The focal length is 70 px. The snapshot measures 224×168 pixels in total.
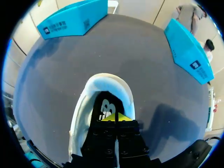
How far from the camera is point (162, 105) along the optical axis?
0.604ft

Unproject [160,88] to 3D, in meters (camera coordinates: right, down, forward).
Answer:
(0.133, 0.006, 0.199)

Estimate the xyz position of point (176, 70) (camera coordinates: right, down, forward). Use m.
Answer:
(0.253, -0.068, 0.233)

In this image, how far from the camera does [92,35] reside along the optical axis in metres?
0.233

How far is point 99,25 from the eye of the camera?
0.261m

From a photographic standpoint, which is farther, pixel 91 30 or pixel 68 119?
pixel 91 30

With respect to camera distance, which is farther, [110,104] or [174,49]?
[174,49]

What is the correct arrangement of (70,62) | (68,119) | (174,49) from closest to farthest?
(68,119)
(70,62)
(174,49)

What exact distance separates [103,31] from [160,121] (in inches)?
15.58

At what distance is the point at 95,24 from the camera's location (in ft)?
0.870

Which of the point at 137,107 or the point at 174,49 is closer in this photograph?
the point at 137,107

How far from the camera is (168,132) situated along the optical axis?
161 millimetres

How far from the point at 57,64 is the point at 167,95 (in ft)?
1.255

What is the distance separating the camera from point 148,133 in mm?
158

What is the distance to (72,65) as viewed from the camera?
18.9 centimetres

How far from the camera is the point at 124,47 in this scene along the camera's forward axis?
0.744ft

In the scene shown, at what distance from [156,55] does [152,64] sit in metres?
0.059

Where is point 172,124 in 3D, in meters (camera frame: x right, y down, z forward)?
(0.189, 0.128, 0.170)

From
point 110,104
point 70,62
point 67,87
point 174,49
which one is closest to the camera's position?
point 110,104

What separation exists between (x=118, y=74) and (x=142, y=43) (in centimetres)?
17.2

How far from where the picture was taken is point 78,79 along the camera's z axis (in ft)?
0.588

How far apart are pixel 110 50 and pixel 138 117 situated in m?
0.210

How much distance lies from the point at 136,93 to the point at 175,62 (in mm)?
250
